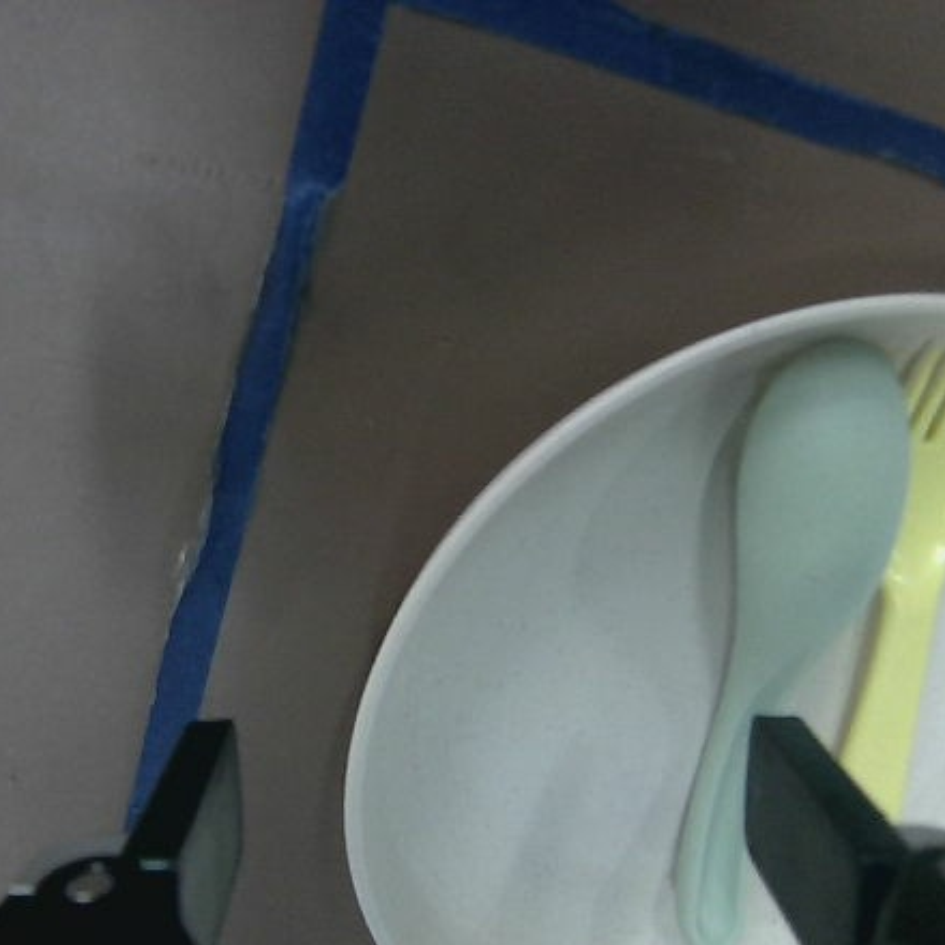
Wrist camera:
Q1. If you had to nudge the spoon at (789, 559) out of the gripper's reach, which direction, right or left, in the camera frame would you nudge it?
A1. Right

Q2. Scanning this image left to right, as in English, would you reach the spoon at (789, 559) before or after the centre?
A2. After

